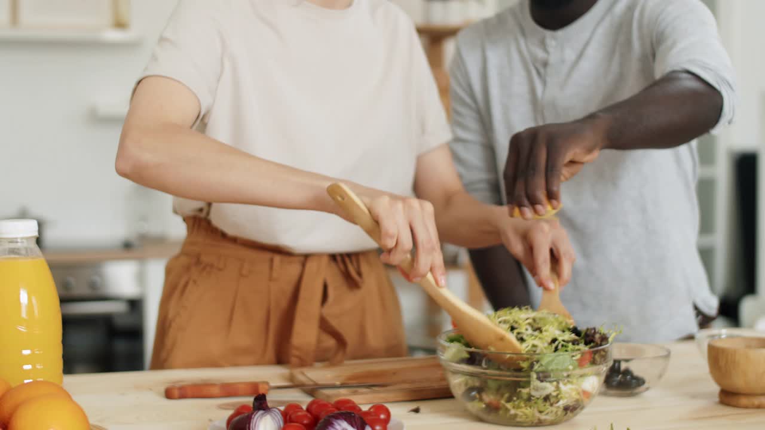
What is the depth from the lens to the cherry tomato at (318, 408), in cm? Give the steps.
Opposite edges: (307, 404), (333, 410)
Physical size across the view ≈ 2.8 cm
Apparent size = √((333 − 307)² + (410 − 404)²) = 27 px
Focal length ≈ 800 px
Distance = focal length × physical size / apparent size = 800 × 2.8 / 27 = 83.0 cm
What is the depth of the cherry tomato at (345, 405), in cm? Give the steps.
Opposite edges: (333, 404), (357, 405)
Physical size across the view ≈ 2.6 cm
Apparent size = √((357 − 333)² + (405 − 404)²) = 24 px
Distance = focal length × physical size / apparent size = 800 × 2.6 / 24 = 86.7 cm
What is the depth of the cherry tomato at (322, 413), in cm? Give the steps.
Opposite edges: (313, 416), (333, 403)
Physical size across the view ≈ 2.5 cm
Apparent size = √((333 − 313)² + (416 − 403)²) = 24 px
Distance = focal length × physical size / apparent size = 800 × 2.5 / 24 = 83.3 cm
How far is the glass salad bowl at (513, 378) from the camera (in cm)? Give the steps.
Opposite edges: (437, 348), (611, 363)
Physical size across the view ≈ 20.3 cm
Apparent size = √((611 − 437)² + (363 − 348)²) = 175 px
Distance = focal length × physical size / apparent size = 800 × 20.3 / 175 = 92.8 cm
